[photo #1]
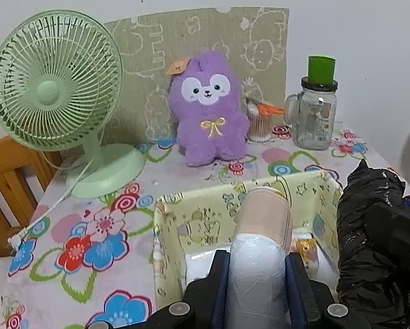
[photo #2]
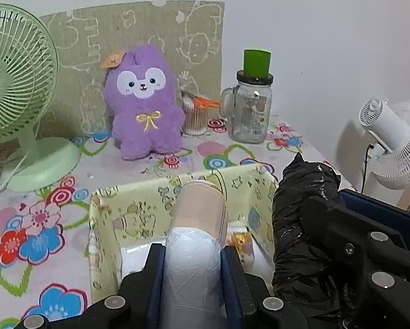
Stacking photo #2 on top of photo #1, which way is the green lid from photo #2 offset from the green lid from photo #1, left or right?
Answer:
left
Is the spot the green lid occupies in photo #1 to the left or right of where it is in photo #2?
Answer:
right
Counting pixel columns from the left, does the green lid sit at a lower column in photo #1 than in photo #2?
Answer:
no
